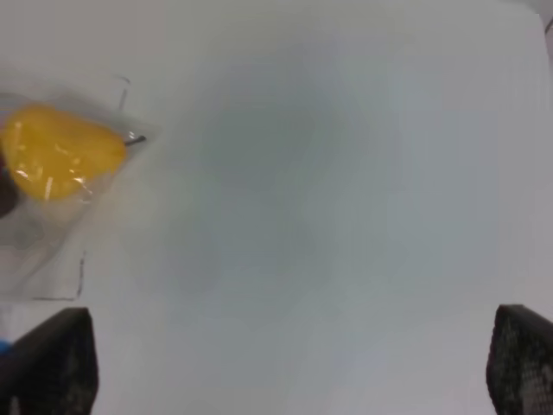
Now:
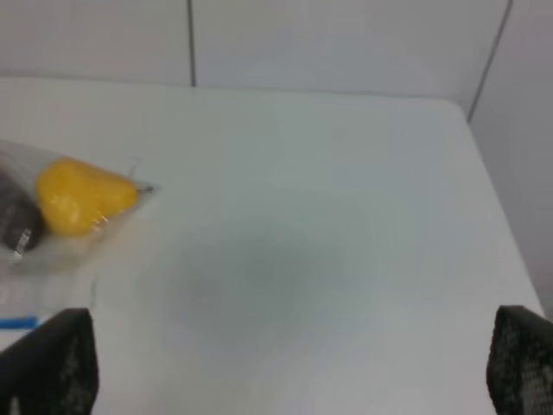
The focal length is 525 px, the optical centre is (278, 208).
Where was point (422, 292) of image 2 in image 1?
[456, 293]
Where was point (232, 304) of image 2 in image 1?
[234, 300]
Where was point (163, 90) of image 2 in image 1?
out of view
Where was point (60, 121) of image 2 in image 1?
[35, 27]
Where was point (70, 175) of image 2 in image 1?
[40, 134]
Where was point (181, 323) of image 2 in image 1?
[175, 323]
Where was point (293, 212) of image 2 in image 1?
[313, 174]
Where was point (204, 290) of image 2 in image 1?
[202, 279]
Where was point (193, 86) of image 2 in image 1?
out of view
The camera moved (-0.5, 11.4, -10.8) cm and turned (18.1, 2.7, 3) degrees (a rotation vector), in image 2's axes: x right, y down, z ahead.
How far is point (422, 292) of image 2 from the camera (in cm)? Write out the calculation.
Match in image 1: (456, 293)
Lens distortion: small
Corrected for the turn = (456, 293) rotated by (-18.1, -2.7, -3) degrees = (455, 466)
Parallax in y = 466 - 292 = 174 px
Pixels from centre = 466 - 208 = 258 px
Depth = (focal length * move down - pixels from centre * move ahead) / parallax = (525 * 11.4 - 258 * (-10.8)) / 174 = (5985 - (-2786.4)) / 174 = 8771.4 / 174 = 50.4 cm
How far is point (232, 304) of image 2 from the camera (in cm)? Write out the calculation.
Match in image 1: (234, 300)
Lens distortion: small
Corrected for the turn = (234, 300) rotated by (-18.1, -2.7, -3) degrees = (212, 492)
Parallax in y = 492 - 304 = 188 px
Pixels from centre = 492 - 208 = 284 px
Depth = (focal length * move down - pixels from centre * move ahead) / parallax = (525 * 11.4 - 284 * (-10.8)) / 188 = (5985 - (-3067.2)) / 188 = 9052.2 / 188 = 48.2 cm
